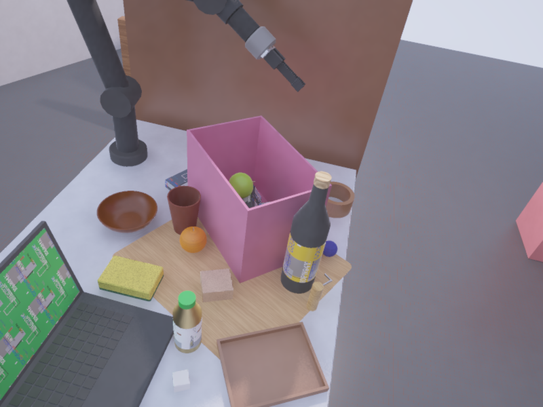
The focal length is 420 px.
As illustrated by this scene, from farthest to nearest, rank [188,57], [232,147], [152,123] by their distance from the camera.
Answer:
[152,123] > [188,57] > [232,147]

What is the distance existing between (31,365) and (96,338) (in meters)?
0.110

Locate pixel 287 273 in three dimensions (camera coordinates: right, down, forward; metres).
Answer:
(0.034, 0.152, 0.905)

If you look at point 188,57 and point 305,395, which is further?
point 188,57

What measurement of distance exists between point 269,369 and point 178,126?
89.6cm

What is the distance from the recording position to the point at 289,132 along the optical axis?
1324mm

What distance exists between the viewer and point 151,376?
2.438 ft

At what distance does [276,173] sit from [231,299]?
34.0 centimetres

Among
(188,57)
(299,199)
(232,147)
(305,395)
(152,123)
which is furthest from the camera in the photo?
(152,123)

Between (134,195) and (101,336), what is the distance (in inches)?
15.20

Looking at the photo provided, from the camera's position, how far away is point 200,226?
1049 millimetres

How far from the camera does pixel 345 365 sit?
1714mm

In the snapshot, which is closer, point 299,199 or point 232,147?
point 299,199

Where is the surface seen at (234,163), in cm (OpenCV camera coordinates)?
(-9.8, -10.5, 110.8)

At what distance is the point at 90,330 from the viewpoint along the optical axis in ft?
2.599

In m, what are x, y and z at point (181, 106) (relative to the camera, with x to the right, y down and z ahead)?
(-0.290, -0.314, 1.351)

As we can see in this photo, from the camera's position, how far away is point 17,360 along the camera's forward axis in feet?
2.306

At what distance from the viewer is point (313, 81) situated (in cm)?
119.9

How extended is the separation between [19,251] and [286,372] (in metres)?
0.512

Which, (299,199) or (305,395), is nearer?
(305,395)

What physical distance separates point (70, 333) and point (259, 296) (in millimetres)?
374

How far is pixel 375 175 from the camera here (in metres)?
2.745

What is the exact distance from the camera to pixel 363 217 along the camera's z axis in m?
2.417
